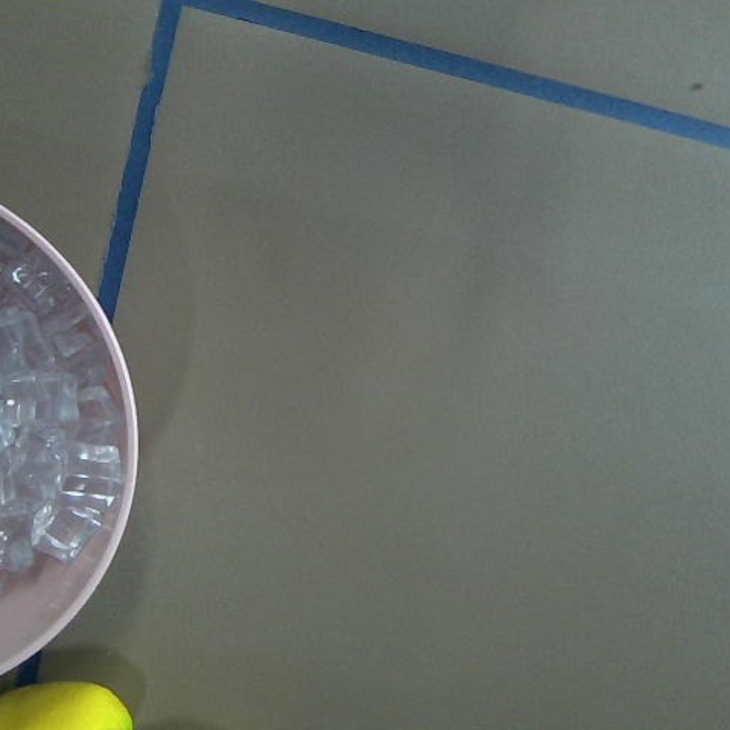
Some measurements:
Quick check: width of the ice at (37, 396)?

2.0 centimetres

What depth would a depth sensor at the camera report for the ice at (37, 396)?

29.3 centimetres

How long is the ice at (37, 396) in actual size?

3.1 centimetres

